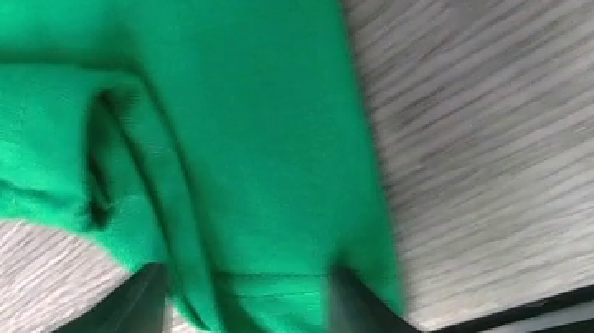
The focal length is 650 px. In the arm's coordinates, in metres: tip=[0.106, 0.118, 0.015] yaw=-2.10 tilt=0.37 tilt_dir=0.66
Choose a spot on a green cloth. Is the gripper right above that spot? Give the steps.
Green cloth: pixel (53, 17)
Spot straight below the gripper: (245, 281)
Gap right in the picture: about -0.041 m
Gap up in the picture: about 0.057 m
Picture right, in the arm's axes = (cos(yaw), sin(yaw)) = (cos(-2.10), sin(-2.10)) = (-0.505, -0.863)
Picture up, in the arm's axes = (-sin(yaw), cos(yaw)) = (0.863, -0.505)
Move = gap right * picture right + gap up * picture up = -0.041 * (-0.505, -0.863) + 0.057 * (0.863, -0.505) = (0.070, 0.007) m
New position = tip + move = (0.106, 0.118) + (0.070, 0.007) = (0.176, 0.125) m
Distance to move = sqrt(0.070^2 + 0.007^2) = 0.070 m
Lined up (within 0.02 m)? 0.070 >= 0.02, so no
